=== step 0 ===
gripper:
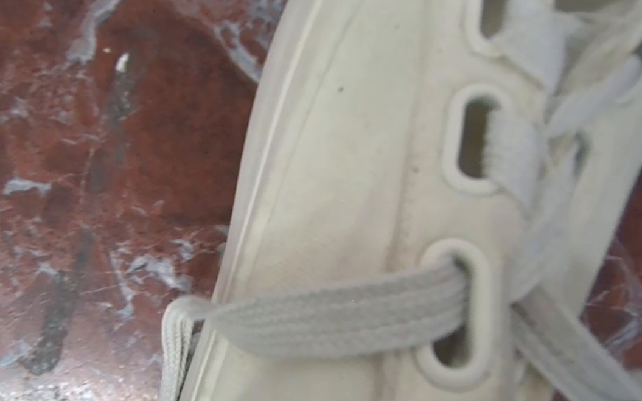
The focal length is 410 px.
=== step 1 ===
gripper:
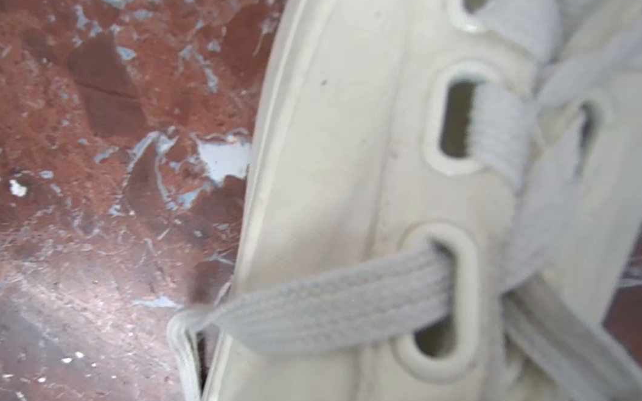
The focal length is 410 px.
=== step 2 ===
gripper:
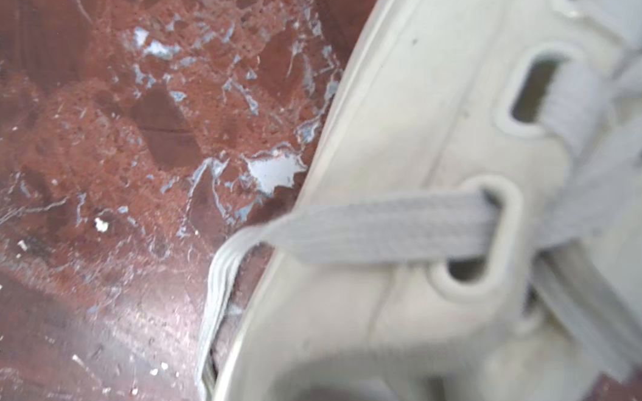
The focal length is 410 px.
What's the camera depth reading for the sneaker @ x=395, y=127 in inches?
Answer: 4.3 inches
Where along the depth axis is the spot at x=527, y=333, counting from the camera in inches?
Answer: 3.2 inches
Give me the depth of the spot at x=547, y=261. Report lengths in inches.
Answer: 3.3 inches
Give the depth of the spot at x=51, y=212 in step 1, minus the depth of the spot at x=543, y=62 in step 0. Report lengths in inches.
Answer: 1.7 inches
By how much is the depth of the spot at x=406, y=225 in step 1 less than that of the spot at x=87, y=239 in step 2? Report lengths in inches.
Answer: 3.3 inches
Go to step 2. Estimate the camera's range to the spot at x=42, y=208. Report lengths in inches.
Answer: 6.4 inches
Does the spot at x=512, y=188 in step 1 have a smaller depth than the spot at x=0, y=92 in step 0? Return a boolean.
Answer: true
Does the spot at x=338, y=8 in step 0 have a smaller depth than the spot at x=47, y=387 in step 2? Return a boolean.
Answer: true
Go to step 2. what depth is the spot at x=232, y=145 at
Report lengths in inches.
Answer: 6.2 inches
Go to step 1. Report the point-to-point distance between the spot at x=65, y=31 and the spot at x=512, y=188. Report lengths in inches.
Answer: 5.4 inches
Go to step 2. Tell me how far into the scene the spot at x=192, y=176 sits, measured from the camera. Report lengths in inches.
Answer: 6.3 inches
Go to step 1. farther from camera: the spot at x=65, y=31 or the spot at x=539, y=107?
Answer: the spot at x=65, y=31
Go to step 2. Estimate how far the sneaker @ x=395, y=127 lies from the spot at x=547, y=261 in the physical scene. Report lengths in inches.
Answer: 1.7 inches
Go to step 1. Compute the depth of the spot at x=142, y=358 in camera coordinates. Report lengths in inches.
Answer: 5.8 inches
